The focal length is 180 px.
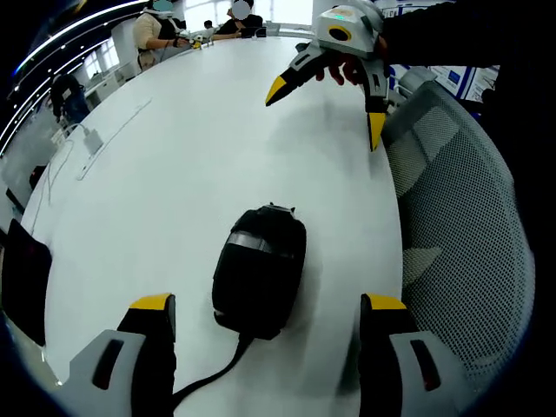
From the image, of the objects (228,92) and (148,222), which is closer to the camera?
(148,222)

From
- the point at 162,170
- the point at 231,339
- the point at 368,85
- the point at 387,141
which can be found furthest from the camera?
the point at 387,141

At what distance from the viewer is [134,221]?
0.185 metres

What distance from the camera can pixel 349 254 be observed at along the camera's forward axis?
175 millimetres

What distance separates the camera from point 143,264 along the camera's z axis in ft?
0.522

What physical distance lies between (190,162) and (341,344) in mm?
281

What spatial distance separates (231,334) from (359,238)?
16.0cm

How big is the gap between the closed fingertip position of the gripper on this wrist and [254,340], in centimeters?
5.7

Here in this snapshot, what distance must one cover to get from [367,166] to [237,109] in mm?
247

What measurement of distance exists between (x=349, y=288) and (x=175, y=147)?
304mm

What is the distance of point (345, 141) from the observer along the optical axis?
26.2 centimetres

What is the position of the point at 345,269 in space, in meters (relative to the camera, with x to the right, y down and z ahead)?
(0.071, 0.058, 0.167)

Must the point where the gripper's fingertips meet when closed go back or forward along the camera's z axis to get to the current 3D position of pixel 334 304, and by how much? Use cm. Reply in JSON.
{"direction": "forward", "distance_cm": 3.4}

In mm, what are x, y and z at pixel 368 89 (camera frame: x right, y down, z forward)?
(117, -151, 167)

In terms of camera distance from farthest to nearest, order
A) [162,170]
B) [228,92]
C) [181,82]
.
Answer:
[181,82] → [228,92] → [162,170]

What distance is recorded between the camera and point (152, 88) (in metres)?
0.435

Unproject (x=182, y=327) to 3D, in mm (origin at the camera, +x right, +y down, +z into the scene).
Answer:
(-85, 109, 131)

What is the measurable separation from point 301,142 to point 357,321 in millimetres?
238

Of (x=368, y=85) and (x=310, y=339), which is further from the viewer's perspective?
(x=368, y=85)

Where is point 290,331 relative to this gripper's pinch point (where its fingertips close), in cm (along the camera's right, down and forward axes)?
(1.1, 4.6, 2.0)

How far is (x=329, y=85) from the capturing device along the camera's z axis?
0.386 m

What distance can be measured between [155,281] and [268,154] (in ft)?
0.678

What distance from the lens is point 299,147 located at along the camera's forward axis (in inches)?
9.79

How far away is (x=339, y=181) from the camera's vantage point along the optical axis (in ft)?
0.721

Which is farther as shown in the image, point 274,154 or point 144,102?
point 144,102

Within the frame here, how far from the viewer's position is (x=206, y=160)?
0.233 meters

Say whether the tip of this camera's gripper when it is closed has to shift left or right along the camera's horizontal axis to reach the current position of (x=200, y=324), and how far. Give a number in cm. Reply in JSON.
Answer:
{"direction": "left", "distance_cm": 7.0}
